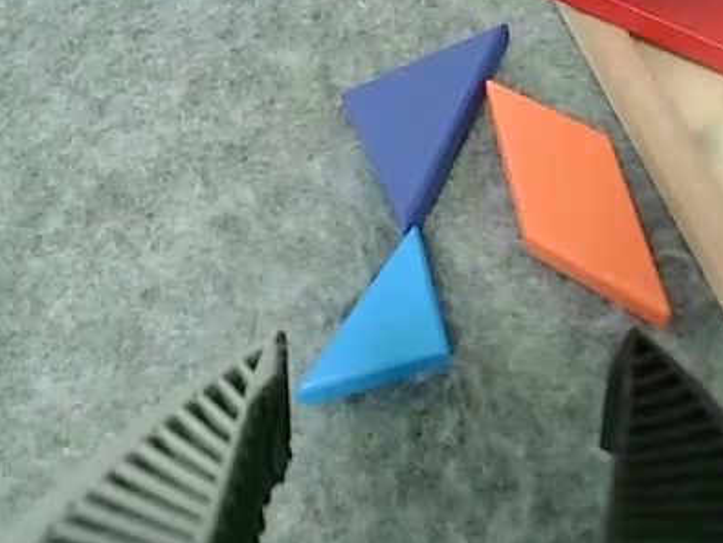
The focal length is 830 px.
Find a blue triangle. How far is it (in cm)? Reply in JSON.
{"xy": [384, 332], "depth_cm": 18.0}
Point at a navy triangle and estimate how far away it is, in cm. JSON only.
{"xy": [426, 112], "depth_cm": 21.1}
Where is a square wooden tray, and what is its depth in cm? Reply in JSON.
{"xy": [711, 268], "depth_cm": 18.4}
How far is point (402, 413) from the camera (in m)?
0.180
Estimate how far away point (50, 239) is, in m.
0.219
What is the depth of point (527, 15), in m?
0.229
